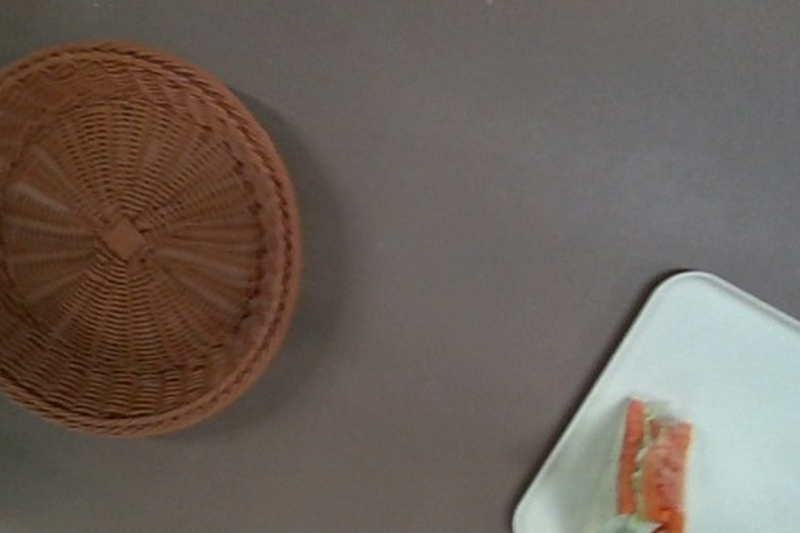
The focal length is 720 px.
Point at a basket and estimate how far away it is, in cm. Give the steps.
Pixel: (113, 220)
Opposite edges: (112, 43), (112, 434)
Span in pixels = 434 - 43 = 391 px
Physical span ≈ 28.8 cm
Depth = focal length × physical span / span in pixels = 720 × 28.8 / 391 = 53.0 cm
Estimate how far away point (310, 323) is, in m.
0.571
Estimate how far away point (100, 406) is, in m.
0.548
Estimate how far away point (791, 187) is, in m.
0.528
